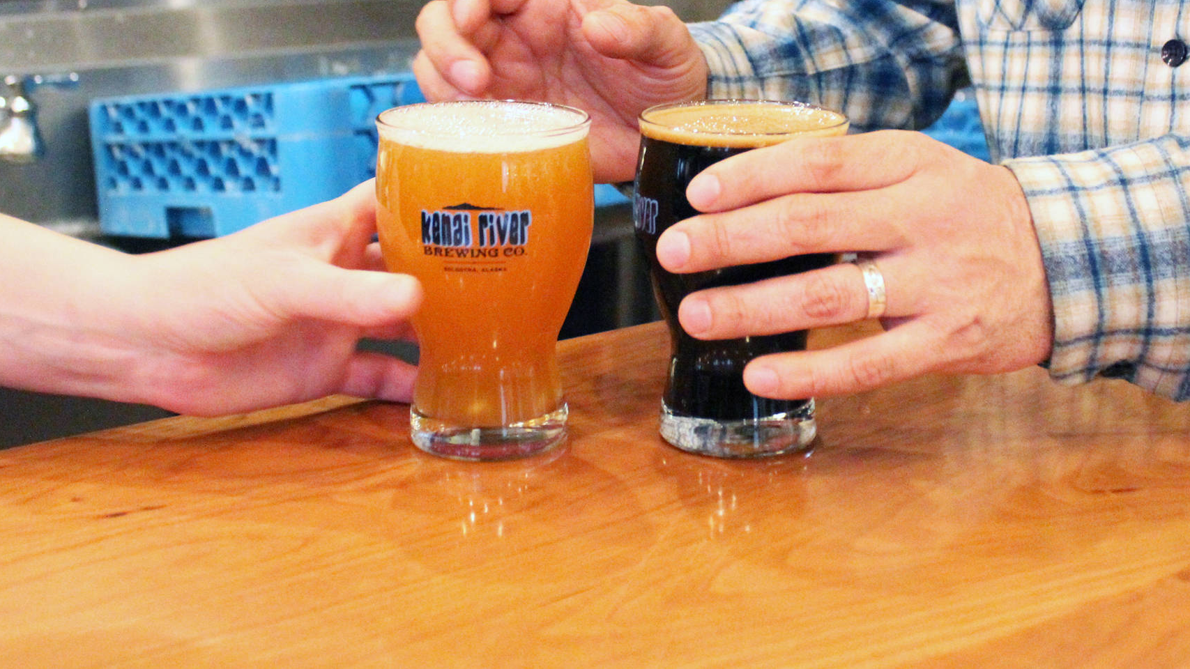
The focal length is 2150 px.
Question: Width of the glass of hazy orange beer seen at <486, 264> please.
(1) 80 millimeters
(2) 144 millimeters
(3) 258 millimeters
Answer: 1

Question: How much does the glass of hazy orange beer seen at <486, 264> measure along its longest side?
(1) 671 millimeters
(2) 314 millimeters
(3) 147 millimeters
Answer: 3

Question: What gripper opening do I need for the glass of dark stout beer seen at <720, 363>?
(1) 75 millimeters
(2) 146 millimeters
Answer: 1

